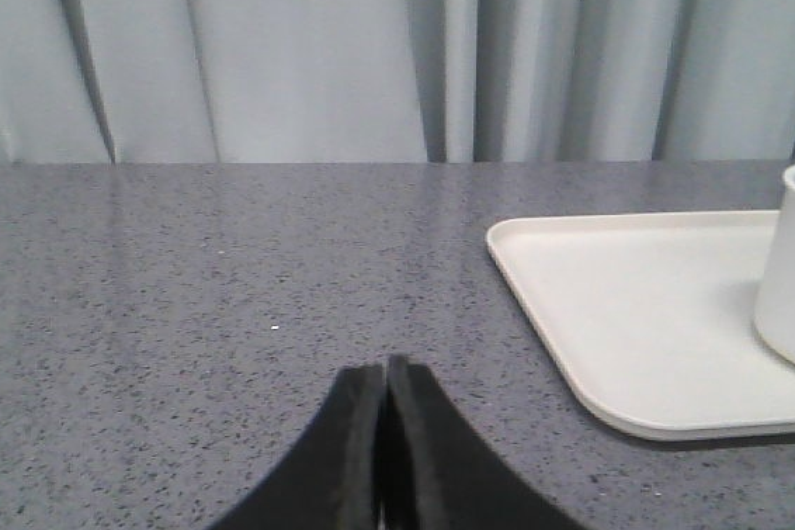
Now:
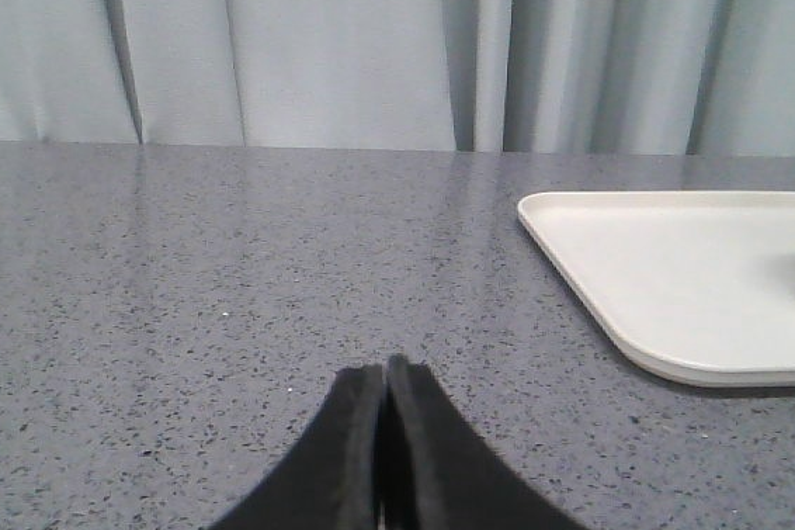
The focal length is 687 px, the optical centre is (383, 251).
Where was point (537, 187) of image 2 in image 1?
[506, 206]
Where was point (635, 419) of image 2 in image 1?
[594, 478]
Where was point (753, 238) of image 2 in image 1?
[711, 261]
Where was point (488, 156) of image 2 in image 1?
[458, 169]
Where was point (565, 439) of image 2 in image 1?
hidden
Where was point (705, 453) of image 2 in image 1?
[658, 514]
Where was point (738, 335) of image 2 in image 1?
[692, 377]
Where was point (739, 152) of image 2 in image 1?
[703, 153]
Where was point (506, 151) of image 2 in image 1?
[476, 161]
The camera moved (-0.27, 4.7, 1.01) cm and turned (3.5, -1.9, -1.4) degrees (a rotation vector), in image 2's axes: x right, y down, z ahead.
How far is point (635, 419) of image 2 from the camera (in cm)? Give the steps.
In image 1: (594, 478)
Lens distortion: small
With the camera's turn undone = (594, 478) rotated by (-3.5, 1.9, 1.4) degrees = (618, 534)
Shift in y = 534 − 419 = 115 px
Pixels from centre = 534 − 251 = 283 px
Depth = (focal length × move down − pixels from centre × move ahead) ÷ shift = (687 × 4.7 − 283 × 1.01) ÷ 115 = (3228.9 − 285.83) ÷ 115 = 2943.07 ÷ 115 = 25.6 cm
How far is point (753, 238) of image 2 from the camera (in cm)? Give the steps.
In image 1: (711, 261)
Lens distortion: small
With the camera's turn undone = (711, 261) rotated by (-3.5, 1.9, 1.4) degrees = (740, 312)
Shift in y = 312 − 238 = 74 px
Pixels from centre = 312 − 251 = 61 px
Depth = (focal length × move down − pixels from centre × move ahead) ÷ shift = (687 × 4.7 − 61 × 1.01) ÷ 74 = (3228.9 − 61.61) ÷ 74 = 3167.29 ÷ 74 = 42.8 cm
